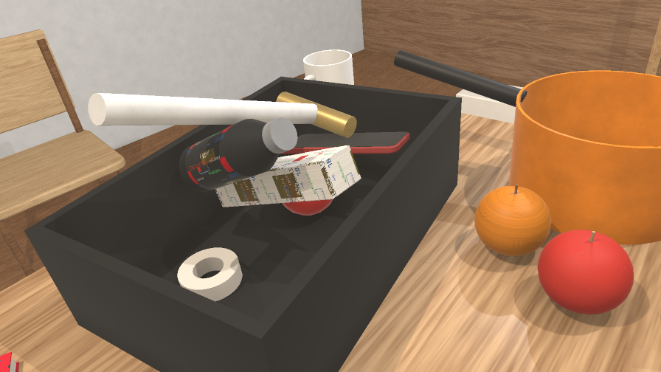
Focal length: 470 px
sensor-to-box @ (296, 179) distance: 453 mm
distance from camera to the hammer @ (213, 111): 443 mm
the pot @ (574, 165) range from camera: 465 mm
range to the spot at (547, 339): 402 mm
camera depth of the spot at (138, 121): 383 mm
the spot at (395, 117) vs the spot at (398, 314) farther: the spot at (395, 117)
